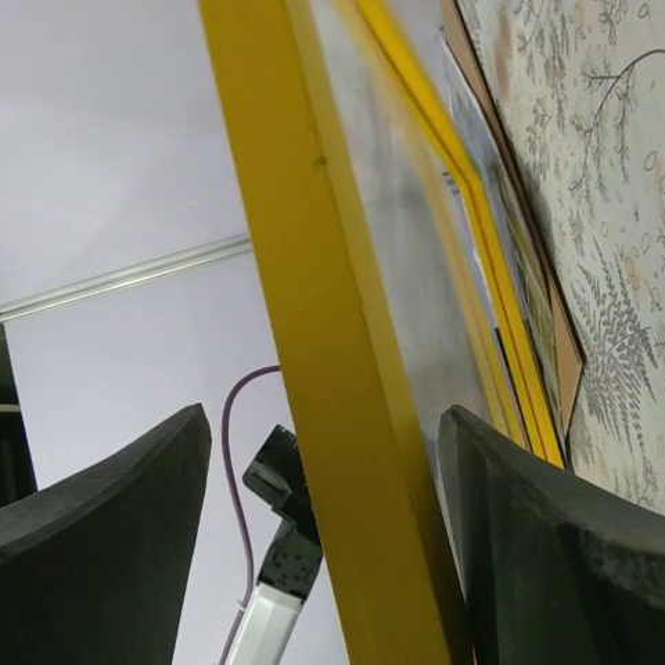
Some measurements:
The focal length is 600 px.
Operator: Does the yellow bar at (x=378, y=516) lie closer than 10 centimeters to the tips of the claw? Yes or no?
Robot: yes
